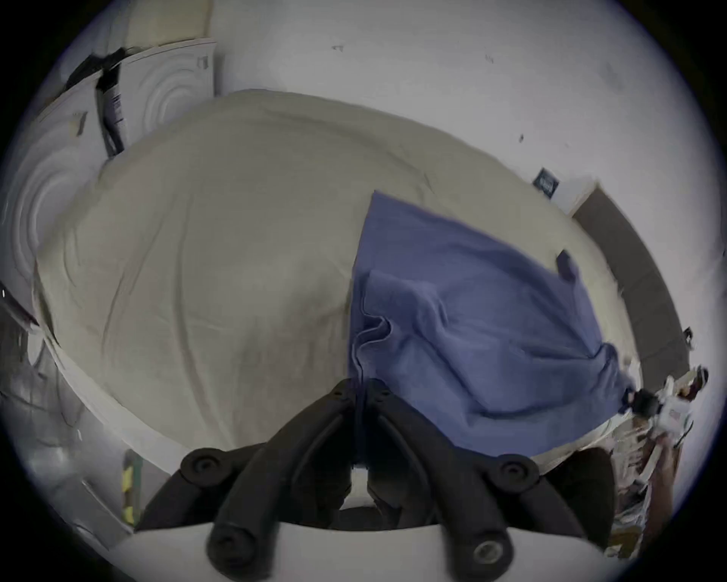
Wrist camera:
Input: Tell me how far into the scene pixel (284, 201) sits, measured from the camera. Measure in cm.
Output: I'd say 22.6cm.
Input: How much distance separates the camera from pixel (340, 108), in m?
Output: 0.546m from the camera.
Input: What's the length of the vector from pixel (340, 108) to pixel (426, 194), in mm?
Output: 549mm or so.
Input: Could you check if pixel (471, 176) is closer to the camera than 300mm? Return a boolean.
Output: false
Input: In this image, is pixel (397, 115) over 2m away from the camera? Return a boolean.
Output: false
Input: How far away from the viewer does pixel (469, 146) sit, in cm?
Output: Depth: 76.4cm.
